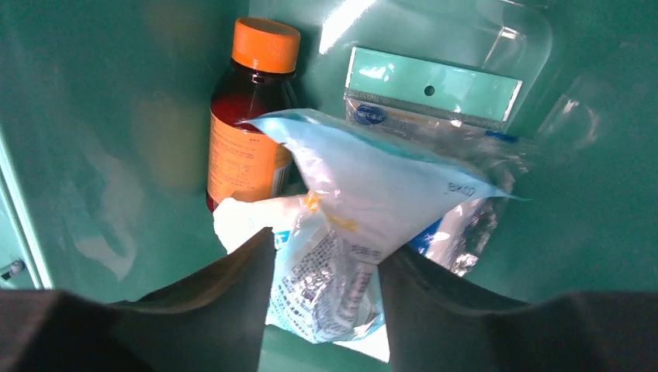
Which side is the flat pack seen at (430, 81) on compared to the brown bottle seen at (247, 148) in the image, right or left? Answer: Right
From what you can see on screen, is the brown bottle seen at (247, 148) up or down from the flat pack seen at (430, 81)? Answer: Down
